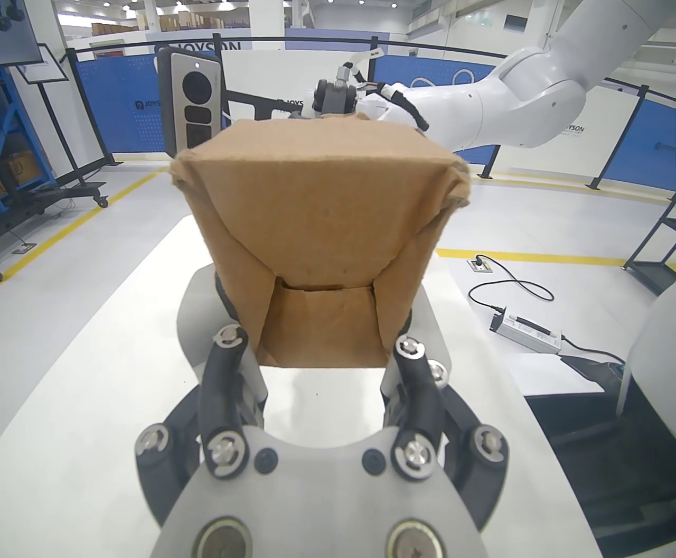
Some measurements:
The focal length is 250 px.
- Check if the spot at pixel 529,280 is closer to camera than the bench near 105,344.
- No
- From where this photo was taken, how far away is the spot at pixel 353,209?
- About 0.07m
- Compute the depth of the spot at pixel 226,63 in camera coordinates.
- About 2.28m
